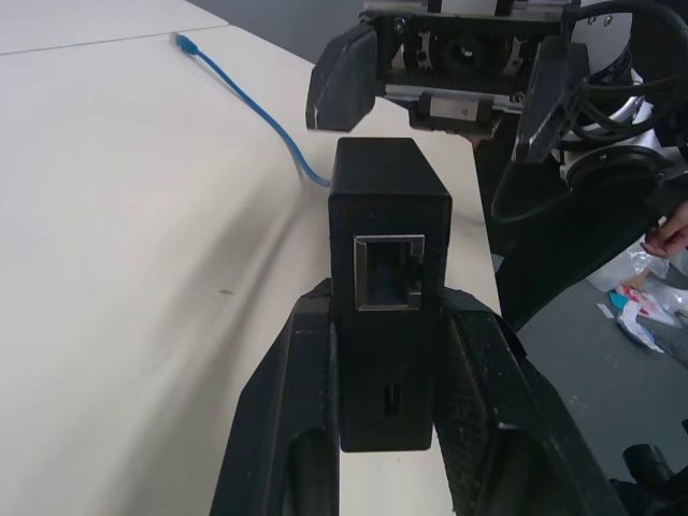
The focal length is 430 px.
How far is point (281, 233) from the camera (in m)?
0.290
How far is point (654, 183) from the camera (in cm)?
31.5
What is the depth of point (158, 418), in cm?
16.5
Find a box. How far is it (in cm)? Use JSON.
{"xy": [387, 289], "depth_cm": 7.8}
